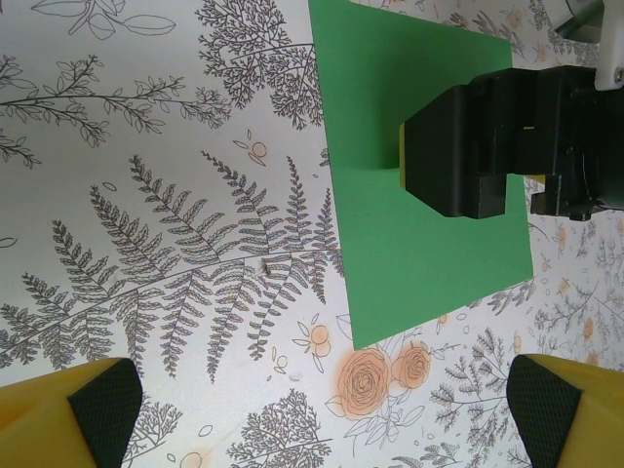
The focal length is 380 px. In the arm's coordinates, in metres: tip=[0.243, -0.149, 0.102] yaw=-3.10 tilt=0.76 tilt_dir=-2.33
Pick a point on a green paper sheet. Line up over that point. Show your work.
Green paper sheet: pixel (416, 263)
Spot straight below the gripper: (207, 322)
Gap right in the image ≈ 0.134 m
Gap up in the image ≈ 0.022 m
Image right, in the arm's axes = (cos(yaw), sin(yaw)) = (cos(-3.10), sin(-3.10)) = (-0.999, -0.042)
Image up, in the arm's axes = (-sin(yaw), cos(yaw)) = (0.042, -0.999)
Move = gap right * image right + gap up * image up = 0.134 * (-0.999, -0.042) + 0.022 * (0.042, -0.999) = (-0.133, -0.028) m
New position = tip + move = (0.243, -0.149) + (-0.133, -0.028) = (0.110, -0.177) m
Length of the move = sqrt((-0.133)^2 + (-0.028)^2) = 0.136 m
Lined up before the move (within 0.02 m)? 0.136 >= 0.02, so no
